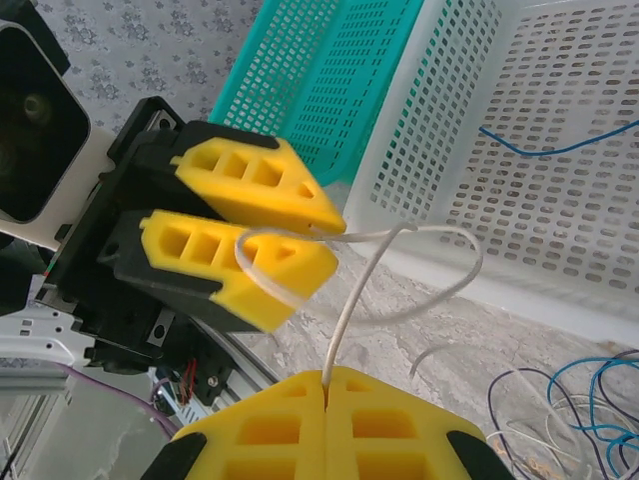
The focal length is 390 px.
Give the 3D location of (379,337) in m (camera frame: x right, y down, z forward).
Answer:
(0.060, 0.099, 0.400)

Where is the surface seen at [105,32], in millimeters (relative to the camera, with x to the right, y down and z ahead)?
(-354, -342, 634)

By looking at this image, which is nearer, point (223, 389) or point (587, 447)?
point (587, 447)

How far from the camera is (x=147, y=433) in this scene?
0.570 meters

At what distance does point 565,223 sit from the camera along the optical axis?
12.90 inches

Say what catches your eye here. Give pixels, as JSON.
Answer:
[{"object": "blue cable", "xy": [560, 151]}, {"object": "pale cable", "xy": [351, 305]}]

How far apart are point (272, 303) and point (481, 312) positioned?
276 mm

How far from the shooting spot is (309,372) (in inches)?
3.45

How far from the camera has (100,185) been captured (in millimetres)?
155

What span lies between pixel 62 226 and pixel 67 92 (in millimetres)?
54

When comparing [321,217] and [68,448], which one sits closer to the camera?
[321,217]

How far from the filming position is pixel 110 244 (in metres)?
0.136

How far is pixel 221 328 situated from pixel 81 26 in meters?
0.678

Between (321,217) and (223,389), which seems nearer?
(321,217)

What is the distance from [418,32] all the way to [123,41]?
0.545 metres

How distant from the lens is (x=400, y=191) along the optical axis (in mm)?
367

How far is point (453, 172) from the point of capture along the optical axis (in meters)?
0.395

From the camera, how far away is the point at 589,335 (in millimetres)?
213
